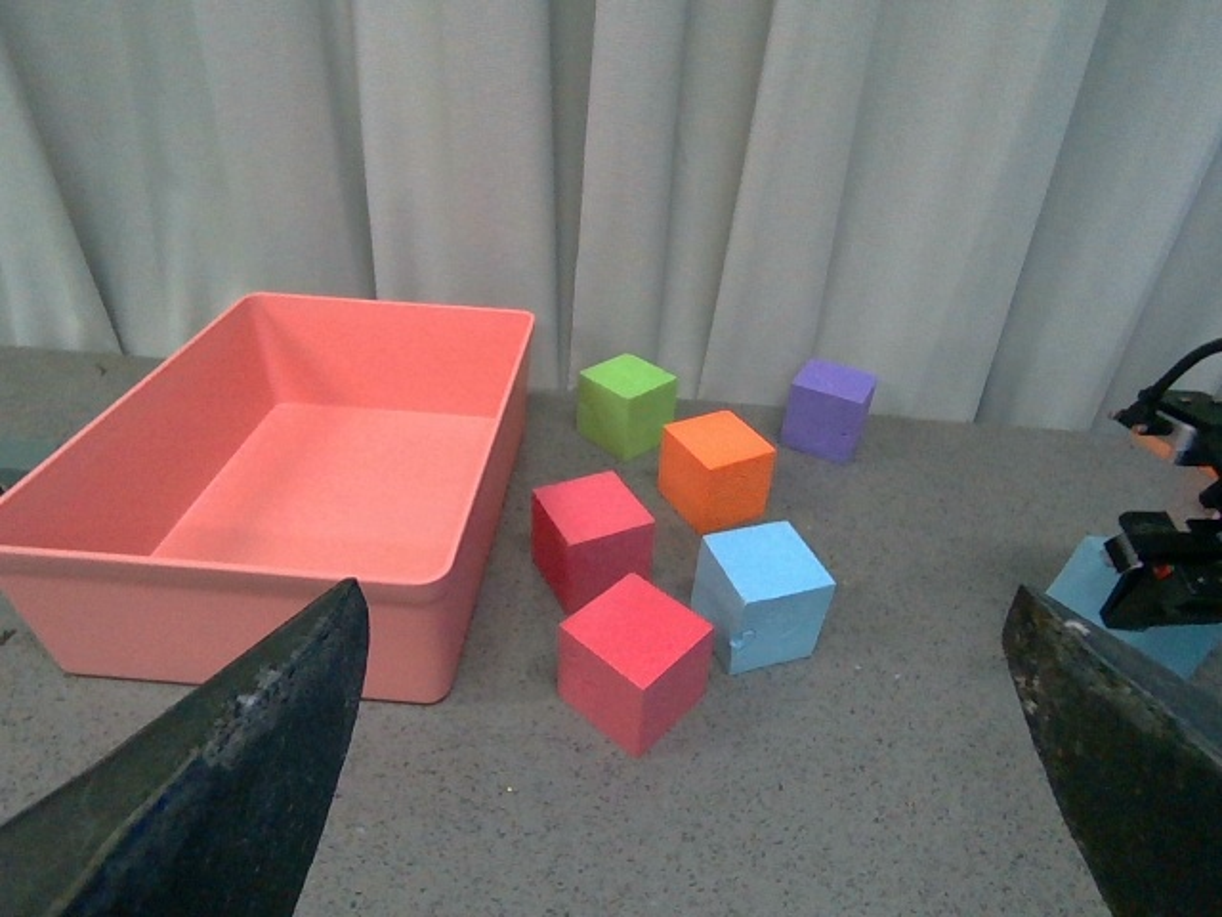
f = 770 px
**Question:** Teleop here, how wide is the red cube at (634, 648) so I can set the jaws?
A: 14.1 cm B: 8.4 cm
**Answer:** B

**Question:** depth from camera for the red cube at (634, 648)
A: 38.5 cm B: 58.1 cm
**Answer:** A

